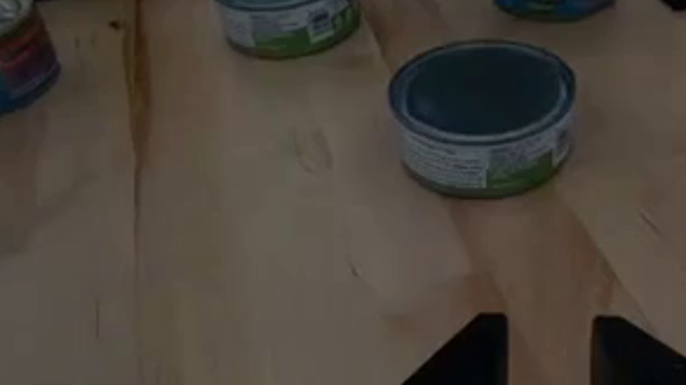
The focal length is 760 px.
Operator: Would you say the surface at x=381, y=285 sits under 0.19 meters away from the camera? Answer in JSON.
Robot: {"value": false}
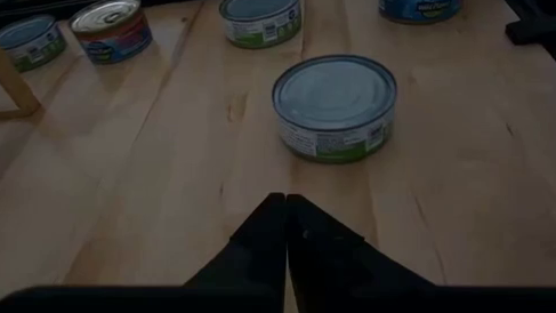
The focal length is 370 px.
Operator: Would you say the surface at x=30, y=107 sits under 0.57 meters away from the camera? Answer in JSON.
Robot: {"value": true}
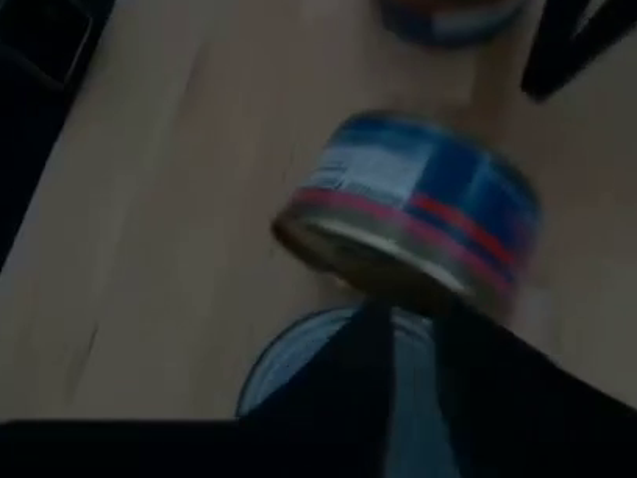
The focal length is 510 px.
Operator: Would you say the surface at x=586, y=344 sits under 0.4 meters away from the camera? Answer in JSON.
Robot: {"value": true}
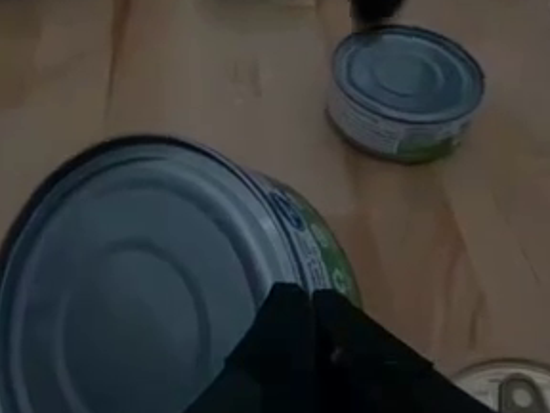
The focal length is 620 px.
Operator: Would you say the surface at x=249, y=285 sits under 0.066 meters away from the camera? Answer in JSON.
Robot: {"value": false}
